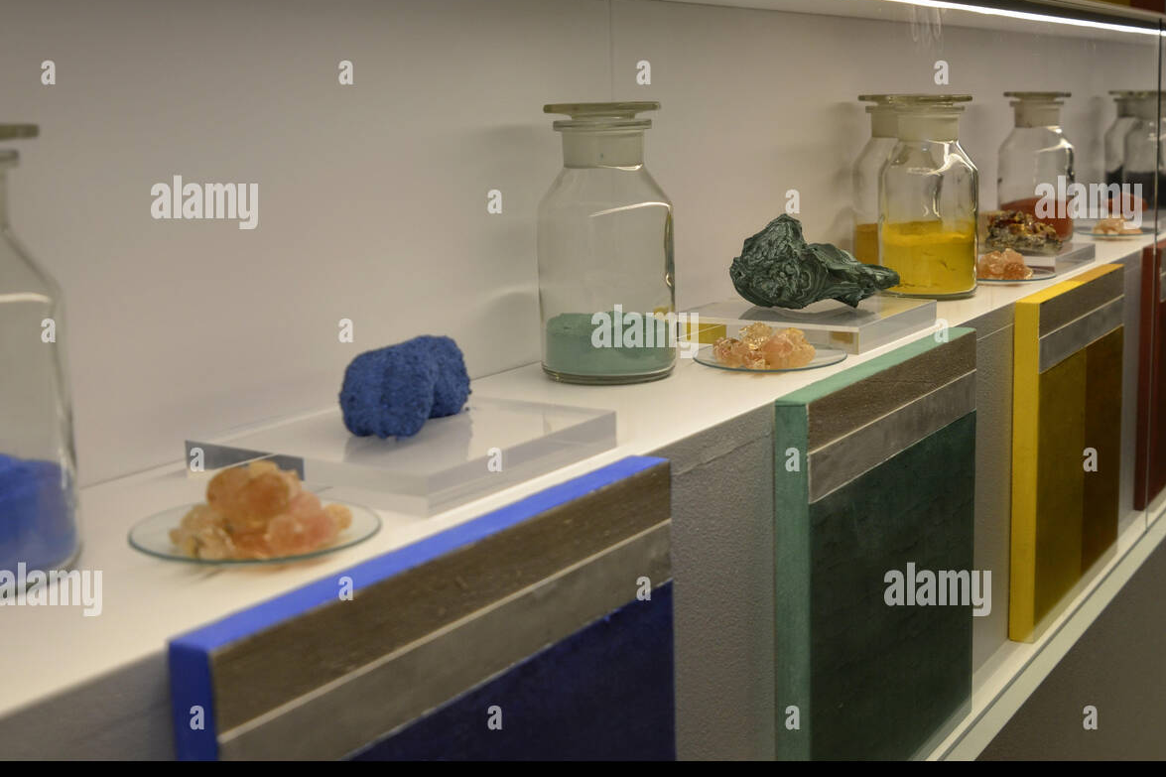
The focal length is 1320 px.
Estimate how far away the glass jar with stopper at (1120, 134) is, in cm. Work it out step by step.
Edges: (1127, 90), (1113, 184)
Actual size ≈ 18.9 cm
Size in pixels = √((1127 − 1113)² + (184 − 90)²) = 95 px
Distance = focal length × actual size ÷ size in pixels = 1320 × 18.9 ÷ 95 = 262.6 cm
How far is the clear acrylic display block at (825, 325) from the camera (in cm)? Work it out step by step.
Edges: (682, 322), (936, 317)
Actual size ≈ 26.8 cm
Size in pixels = √((936 − 682)² + (322 − 317)²) = 254 px
Distance = focal length × actual size ÷ size in pixels = 1320 × 26.8 ÷ 254 = 139.3 cm
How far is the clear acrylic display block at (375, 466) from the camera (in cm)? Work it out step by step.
Edges: (189, 472), (617, 433)
Actual size ≈ 29.3 cm
Size in pixels = √((617 − 189)² + (472 − 433)²) = 430 px
Distance = focal length × actual size ÷ size in pixels = 1320 × 29.3 ÷ 430 = 89.9 cm
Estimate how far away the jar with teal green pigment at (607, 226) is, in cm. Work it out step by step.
Edges: (601, 101), (609, 384)
Actual size ≈ 25.5 cm
Size in pixels = √((609 − 601)² + (384 − 101)²) = 283 px
Distance = focal length × actual size ÷ size in pixels = 1320 × 25.5 ÷ 283 = 118.9 cm
